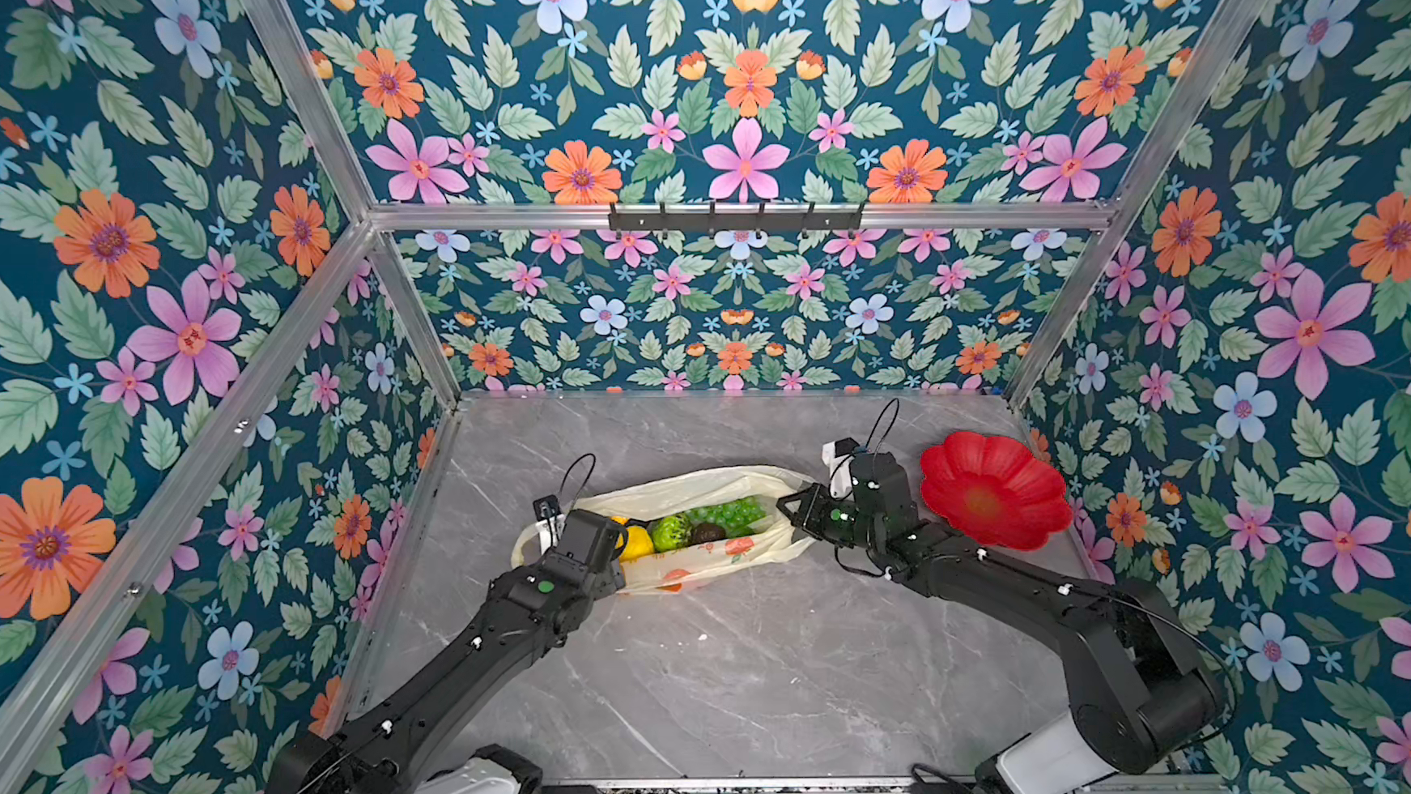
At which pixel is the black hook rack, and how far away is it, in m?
(712, 220), 0.935 m
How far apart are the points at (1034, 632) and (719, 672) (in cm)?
47.0
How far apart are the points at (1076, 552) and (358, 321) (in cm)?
129.3
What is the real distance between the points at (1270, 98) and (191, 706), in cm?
144.1
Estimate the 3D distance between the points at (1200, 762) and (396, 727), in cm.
102.0
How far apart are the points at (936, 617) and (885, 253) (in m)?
0.610
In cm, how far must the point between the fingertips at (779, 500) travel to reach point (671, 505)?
16.3
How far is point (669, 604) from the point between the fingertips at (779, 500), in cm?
24.5
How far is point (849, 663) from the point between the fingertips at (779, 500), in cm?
26.5
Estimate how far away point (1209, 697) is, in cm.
46.5
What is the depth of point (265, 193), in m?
0.763
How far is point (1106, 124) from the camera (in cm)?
85.9
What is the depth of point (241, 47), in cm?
72.4
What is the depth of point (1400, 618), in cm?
58.8
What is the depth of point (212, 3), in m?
0.679
